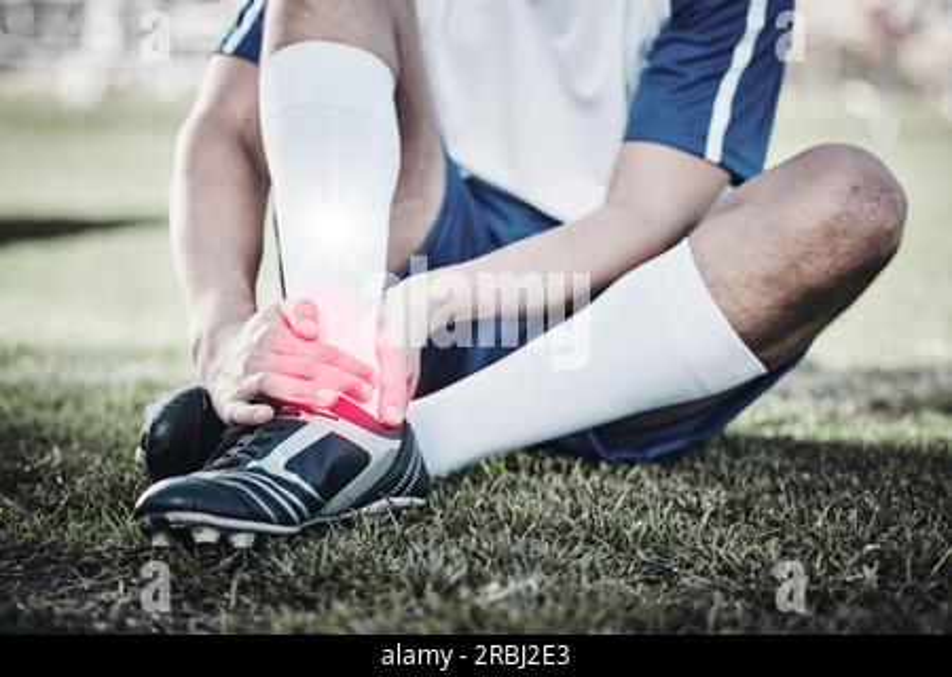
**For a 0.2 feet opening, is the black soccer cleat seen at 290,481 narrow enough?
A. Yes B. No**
B.

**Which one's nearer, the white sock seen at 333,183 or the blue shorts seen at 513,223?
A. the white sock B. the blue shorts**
A.

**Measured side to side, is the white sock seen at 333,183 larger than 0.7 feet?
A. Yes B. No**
B.

